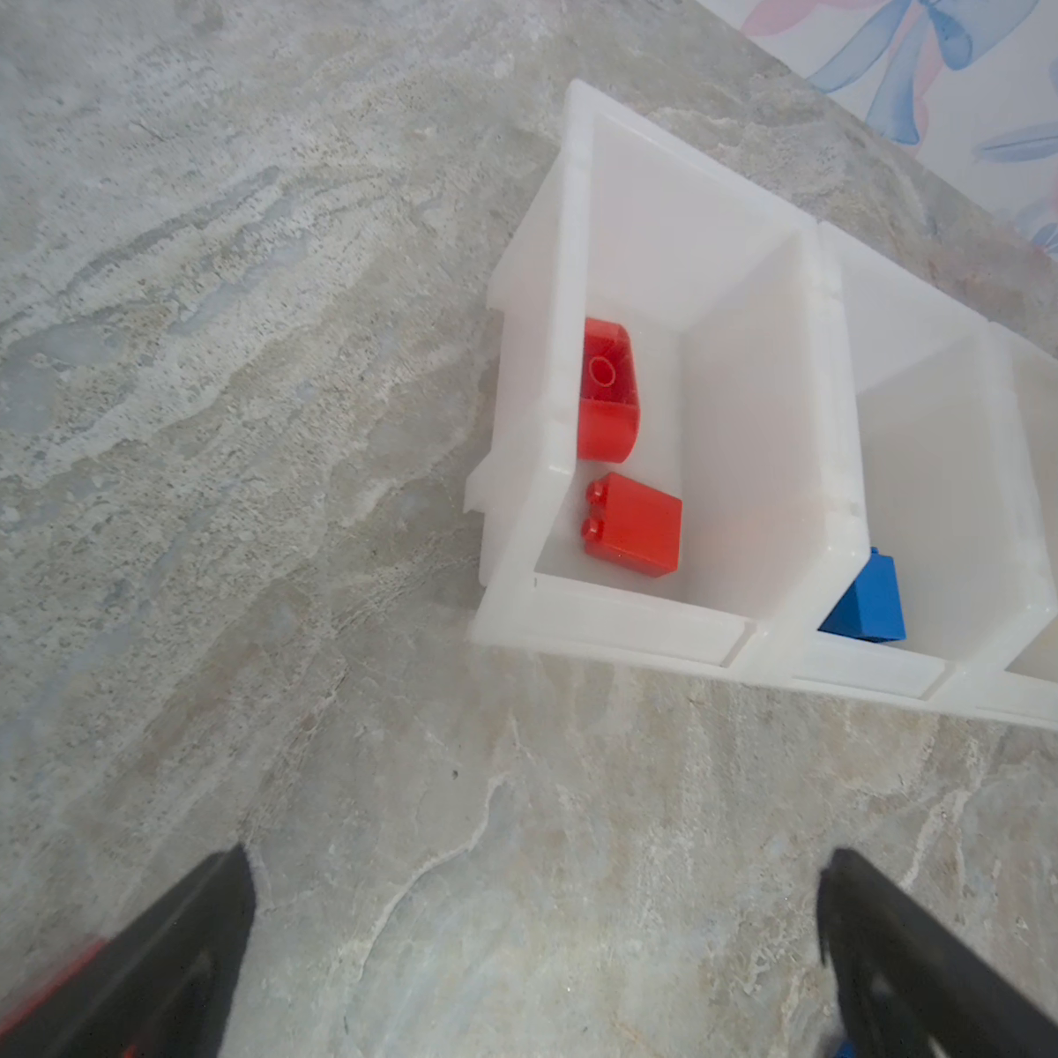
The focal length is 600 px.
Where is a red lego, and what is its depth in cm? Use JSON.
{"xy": [632, 526], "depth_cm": 25.1}
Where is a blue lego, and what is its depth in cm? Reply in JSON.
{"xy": [868, 619], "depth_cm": 27.5}
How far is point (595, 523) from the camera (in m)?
0.249
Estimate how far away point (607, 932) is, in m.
0.222
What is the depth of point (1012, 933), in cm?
31.8
